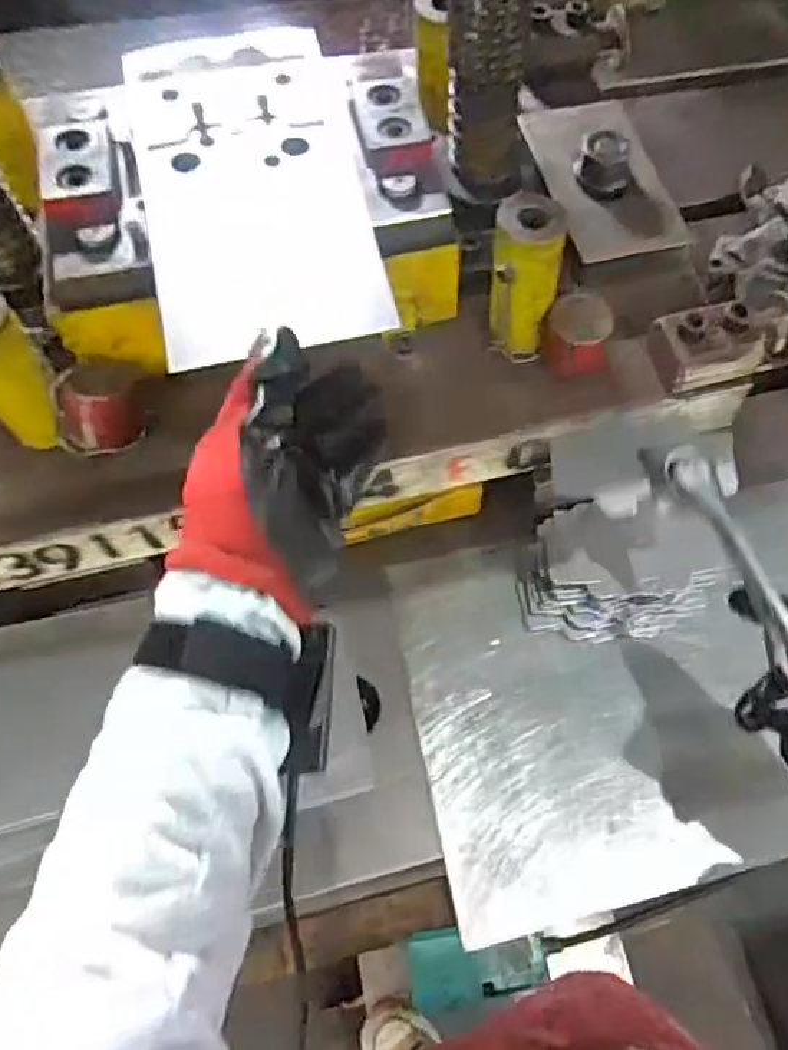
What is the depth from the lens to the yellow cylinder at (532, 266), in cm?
49.0
